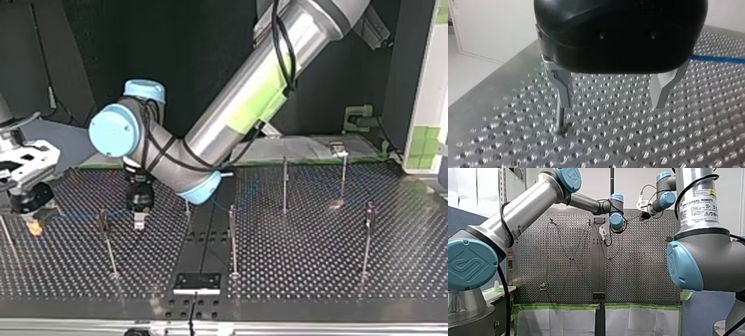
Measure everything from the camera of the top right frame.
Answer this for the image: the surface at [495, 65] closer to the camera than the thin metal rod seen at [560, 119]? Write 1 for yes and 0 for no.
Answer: 0
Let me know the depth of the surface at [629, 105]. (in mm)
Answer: about 321 millimeters
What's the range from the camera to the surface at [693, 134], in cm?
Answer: about 29.3 centimeters
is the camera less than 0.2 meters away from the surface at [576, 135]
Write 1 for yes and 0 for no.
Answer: 0
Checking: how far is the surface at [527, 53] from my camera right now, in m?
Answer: about 0.400 meters
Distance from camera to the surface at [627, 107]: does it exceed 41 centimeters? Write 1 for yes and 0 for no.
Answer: 0
